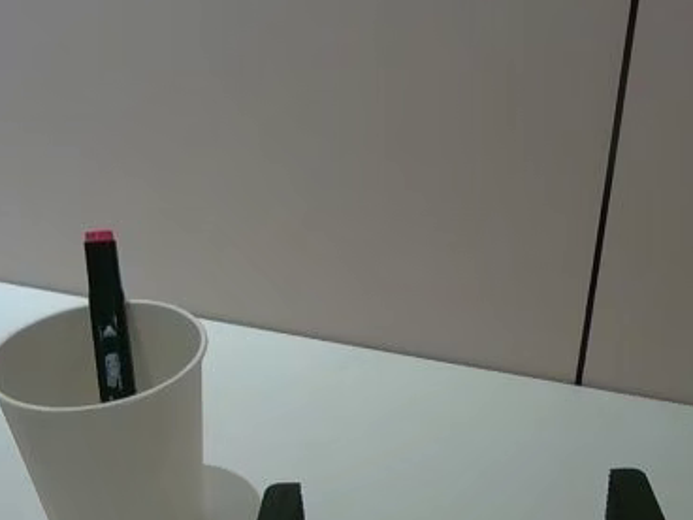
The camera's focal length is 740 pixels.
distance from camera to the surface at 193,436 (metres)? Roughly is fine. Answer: Roughly 0.33 metres
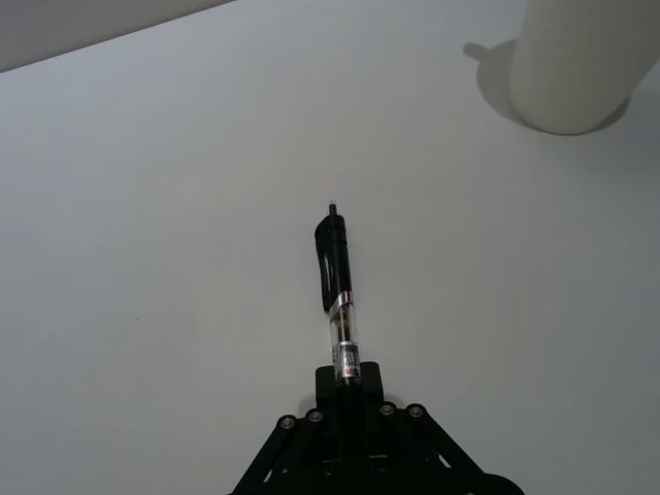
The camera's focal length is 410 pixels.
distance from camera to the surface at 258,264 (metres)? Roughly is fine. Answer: Roughly 0.20 metres
